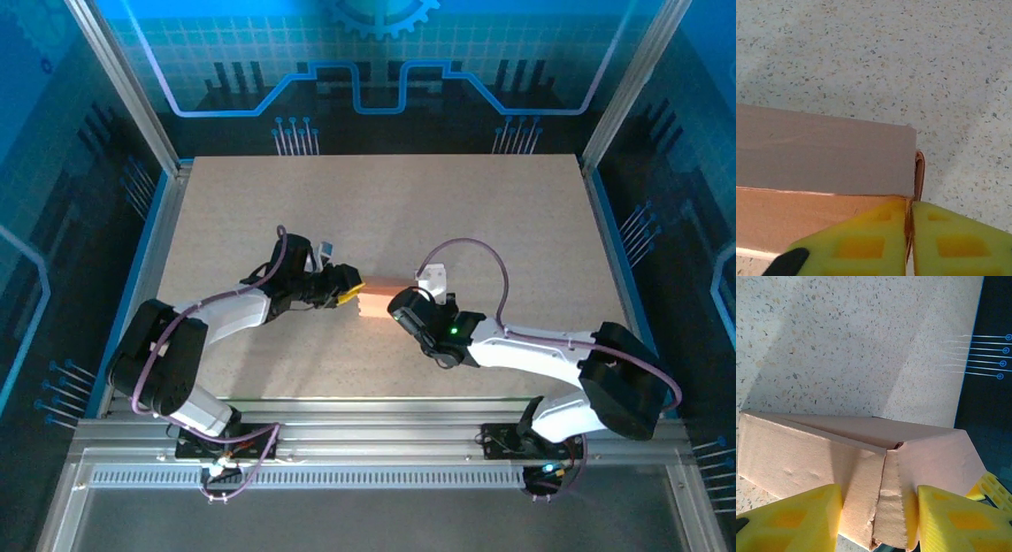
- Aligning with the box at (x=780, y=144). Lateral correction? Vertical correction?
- 0.044 metres to the left, then 0.015 metres up.
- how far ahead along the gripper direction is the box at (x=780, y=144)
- Approx. 0.018 metres.
